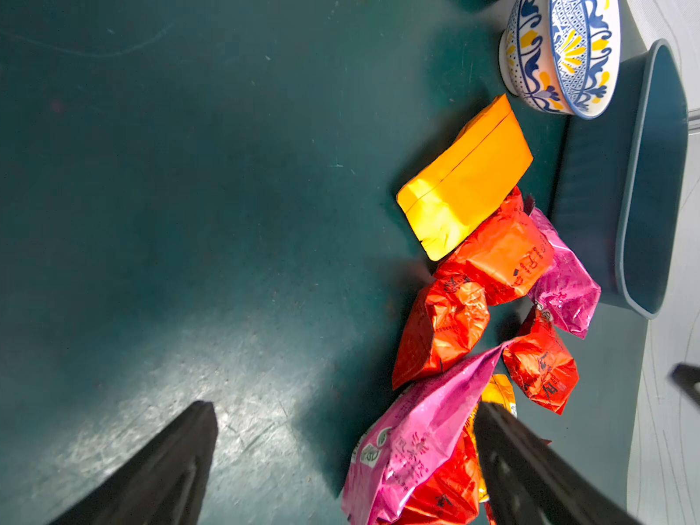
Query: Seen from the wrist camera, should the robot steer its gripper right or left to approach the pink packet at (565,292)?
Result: right
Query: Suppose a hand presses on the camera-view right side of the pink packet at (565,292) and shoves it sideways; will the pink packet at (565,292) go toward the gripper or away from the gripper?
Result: toward the gripper
